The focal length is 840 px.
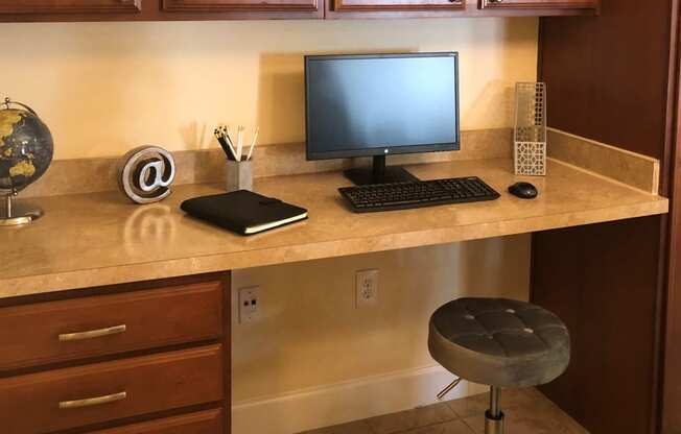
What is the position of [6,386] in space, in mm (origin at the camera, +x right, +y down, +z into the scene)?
(-689, 350, 1736)

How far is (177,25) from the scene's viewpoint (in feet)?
7.64

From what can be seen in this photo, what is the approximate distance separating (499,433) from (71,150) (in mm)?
1406

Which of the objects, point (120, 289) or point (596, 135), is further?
point (596, 135)

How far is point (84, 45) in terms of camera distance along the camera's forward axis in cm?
225

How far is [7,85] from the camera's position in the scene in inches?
86.4

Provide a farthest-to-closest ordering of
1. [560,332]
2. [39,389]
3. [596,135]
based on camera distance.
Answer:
[596,135], [560,332], [39,389]

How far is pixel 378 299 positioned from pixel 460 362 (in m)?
0.71

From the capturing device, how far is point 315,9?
7.11 ft

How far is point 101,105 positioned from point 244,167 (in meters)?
0.43

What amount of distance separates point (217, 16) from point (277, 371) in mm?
1134

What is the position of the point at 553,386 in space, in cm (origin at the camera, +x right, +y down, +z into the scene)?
(73, 58, 289)

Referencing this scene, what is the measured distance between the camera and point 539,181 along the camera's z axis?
2492mm

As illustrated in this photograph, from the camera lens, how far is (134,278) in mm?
1784

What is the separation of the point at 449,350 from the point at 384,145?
69 cm

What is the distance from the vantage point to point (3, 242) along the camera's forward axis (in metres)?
1.91

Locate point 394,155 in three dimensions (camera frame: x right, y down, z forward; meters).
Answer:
(0.17, -0.19, 2.67)

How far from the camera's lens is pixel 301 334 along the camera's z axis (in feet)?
8.68

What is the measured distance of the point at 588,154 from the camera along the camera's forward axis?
2559 mm

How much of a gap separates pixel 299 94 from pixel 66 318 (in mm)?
1046

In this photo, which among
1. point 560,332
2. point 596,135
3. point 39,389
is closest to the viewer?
point 39,389

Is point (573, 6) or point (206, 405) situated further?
point (573, 6)

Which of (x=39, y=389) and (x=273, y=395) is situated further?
(x=273, y=395)
